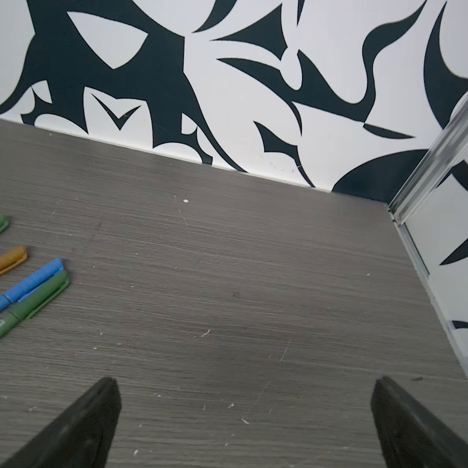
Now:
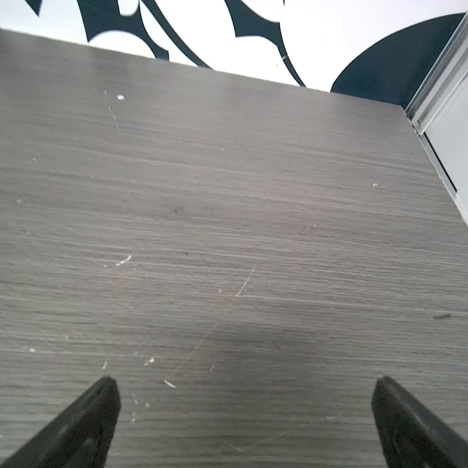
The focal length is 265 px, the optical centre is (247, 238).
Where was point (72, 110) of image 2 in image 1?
[155, 212]
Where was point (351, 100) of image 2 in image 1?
[348, 200]
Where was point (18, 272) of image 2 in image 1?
[141, 340]
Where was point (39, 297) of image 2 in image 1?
[157, 359]
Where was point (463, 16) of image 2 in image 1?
[427, 151]
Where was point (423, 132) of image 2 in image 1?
[403, 222]
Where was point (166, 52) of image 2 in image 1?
[211, 157]
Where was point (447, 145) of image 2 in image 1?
[420, 237]
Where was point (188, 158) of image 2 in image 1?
[238, 252]
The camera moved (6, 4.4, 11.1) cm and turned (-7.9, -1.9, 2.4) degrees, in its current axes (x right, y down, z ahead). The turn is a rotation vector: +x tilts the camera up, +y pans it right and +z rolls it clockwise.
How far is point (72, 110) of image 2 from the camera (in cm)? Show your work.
Same point in image 1: (155, 212)
Lens distortion: small, but non-square pixels can throw off triangulation
Estimated depth: about 28.7 cm
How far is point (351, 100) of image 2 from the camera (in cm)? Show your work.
Same point in image 1: (348, 200)
Lens distortion: small, but non-square pixels can throw off triangulation
Estimated depth: about 40.6 cm
